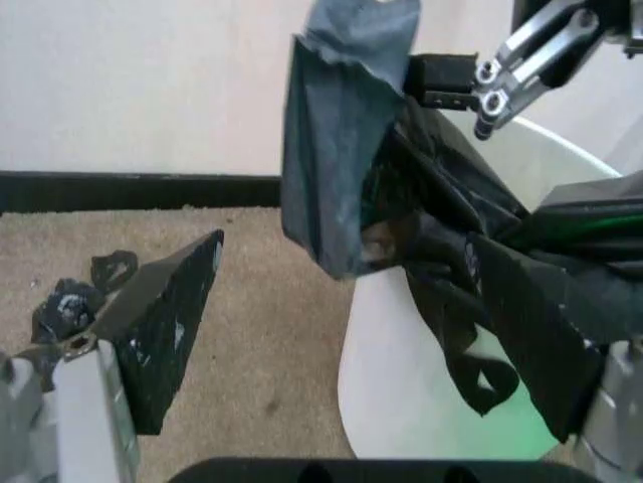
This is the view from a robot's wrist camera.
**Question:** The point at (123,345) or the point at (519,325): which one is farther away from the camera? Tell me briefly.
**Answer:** The point at (519,325) is the farther one.

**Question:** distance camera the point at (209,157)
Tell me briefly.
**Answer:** 553 millimetres, roughly.

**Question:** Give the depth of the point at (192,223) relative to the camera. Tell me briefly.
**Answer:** That's 560 millimetres.

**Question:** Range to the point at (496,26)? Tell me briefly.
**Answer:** It's about 569 millimetres away.

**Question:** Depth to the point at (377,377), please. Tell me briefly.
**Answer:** I'd estimate 307 millimetres.

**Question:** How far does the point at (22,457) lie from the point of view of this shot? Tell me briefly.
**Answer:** That's 66 millimetres.

